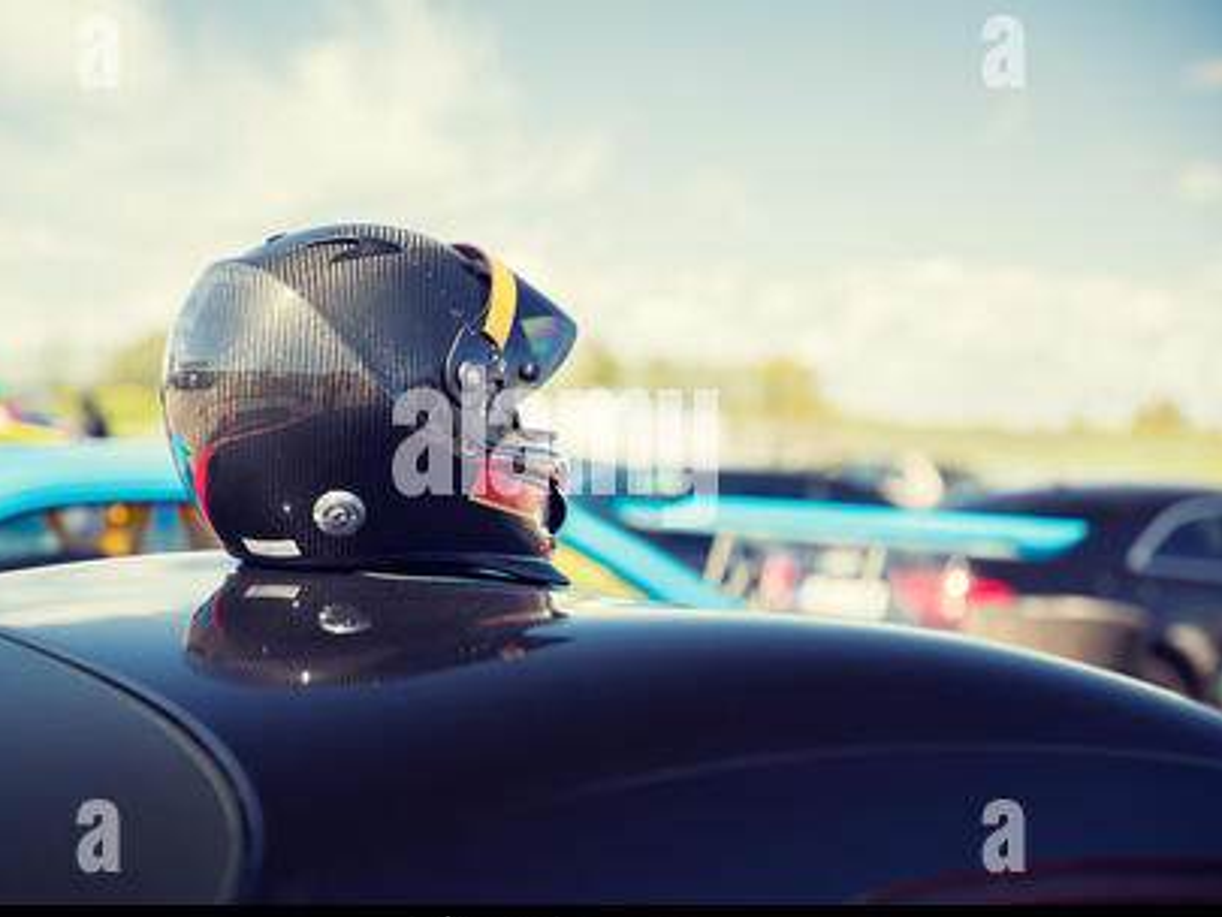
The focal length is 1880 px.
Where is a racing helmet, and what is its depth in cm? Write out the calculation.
Pixel: (369, 405)
Endpoints: (167, 348), (556, 463)
Size in the image = sqrt((556 - 167)^2 + (463 - 348)^2) = 406 px
True size ≈ 31.5 cm
Depth = focal length * true size / size in the image = 1880 * 31.5 / 406 = 145.9 cm
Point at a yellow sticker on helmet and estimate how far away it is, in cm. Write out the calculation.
Pixel: (499, 303)
Endpoints: (499, 260), (502, 348)
Size in the image = sqrt((502 - 499)^2 + (348 - 260)^2) = 88 px
True size ≈ 7.2 cm
Depth = focal length * true size / size in the image = 1880 * 7.2 / 88 = 153.8 cm
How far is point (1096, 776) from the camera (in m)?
1.079
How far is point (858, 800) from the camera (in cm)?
103.1
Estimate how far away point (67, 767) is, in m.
1.008
